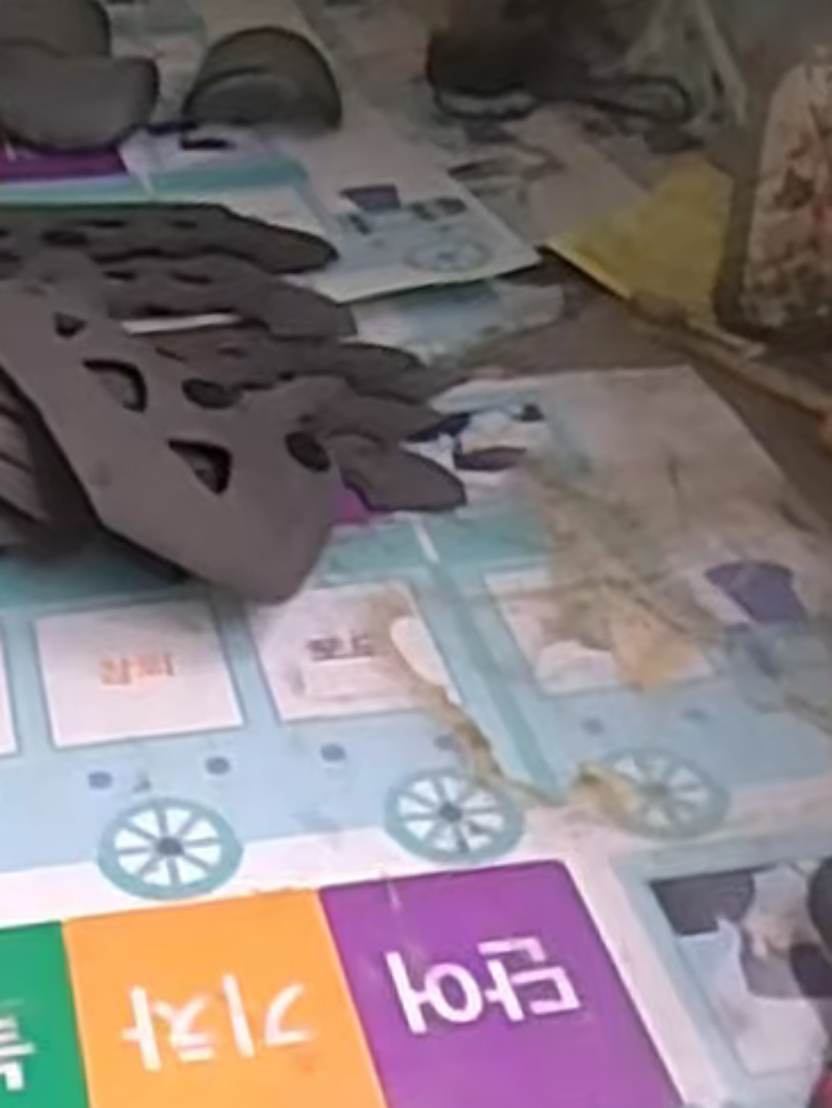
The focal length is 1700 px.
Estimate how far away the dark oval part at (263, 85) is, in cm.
94.6
